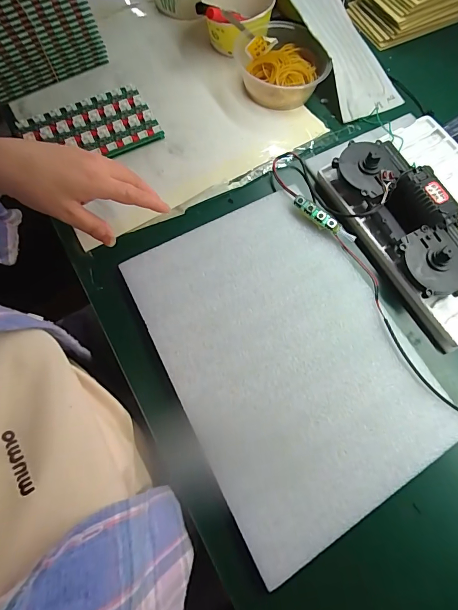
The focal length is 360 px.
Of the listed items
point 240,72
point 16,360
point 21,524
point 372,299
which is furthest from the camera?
point 240,72

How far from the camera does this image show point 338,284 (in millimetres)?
426

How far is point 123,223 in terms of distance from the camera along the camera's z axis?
1.516 ft

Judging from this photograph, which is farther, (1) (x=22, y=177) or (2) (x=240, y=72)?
(2) (x=240, y=72)

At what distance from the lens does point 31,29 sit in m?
0.458

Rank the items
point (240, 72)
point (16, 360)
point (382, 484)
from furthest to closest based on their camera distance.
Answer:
point (240, 72)
point (382, 484)
point (16, 360)

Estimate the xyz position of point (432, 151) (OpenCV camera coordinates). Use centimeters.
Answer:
(29.6, -22.2, 46.6)

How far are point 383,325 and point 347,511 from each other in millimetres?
185

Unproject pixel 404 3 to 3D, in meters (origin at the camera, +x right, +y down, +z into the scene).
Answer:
(0.275, -0.469, 0.472)

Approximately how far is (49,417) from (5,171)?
203 millimetres

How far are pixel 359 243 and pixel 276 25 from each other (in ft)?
1.215

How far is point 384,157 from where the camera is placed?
424 millimetres

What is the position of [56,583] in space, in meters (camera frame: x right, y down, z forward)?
(-0.081, 0.132, 0.213)

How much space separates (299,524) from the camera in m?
0.368

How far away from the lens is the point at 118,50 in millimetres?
554

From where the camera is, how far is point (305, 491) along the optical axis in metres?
0.375

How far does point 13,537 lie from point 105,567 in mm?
53

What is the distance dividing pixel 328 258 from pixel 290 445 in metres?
0.212

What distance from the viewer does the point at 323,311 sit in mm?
419

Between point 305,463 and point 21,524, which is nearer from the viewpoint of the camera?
point 21,524

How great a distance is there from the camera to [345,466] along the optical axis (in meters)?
0.378

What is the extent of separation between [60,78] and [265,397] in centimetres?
54.5

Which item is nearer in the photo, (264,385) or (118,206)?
(264,385)
